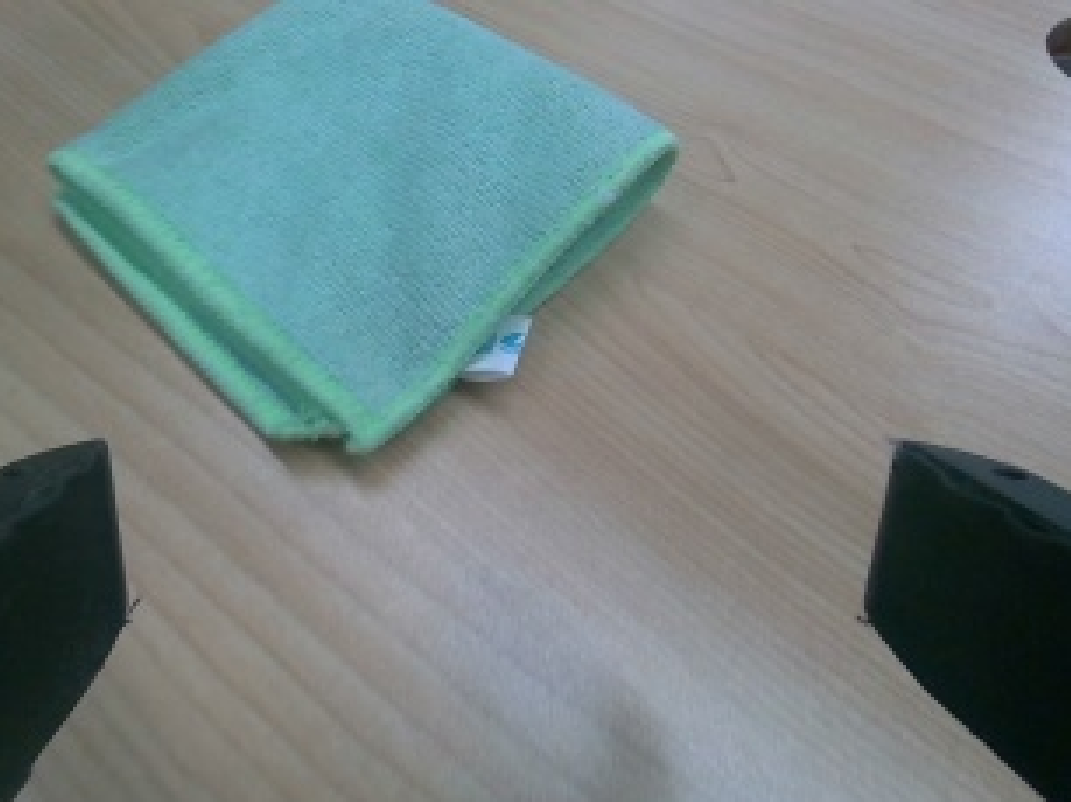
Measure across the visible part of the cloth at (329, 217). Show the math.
Actual size ≈ 12.1 cm
Edge pixels: (182, 355), (517, 42)
Size in the image = √((517 − 182)² + (355 − 42)²) = 458 px
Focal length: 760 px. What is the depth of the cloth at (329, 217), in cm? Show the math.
Distance from the camera = focal length × actual size / size in the image = 760 × 12.1 / 458 = 20.1 cm
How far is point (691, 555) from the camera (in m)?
0.165
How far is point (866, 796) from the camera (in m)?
0.142
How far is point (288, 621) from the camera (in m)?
0.159
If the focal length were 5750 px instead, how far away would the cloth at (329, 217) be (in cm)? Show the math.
Distance from the camera = focal length × actual size / size in the image = 5750 × 12.1 / 458 = 151.9 cm
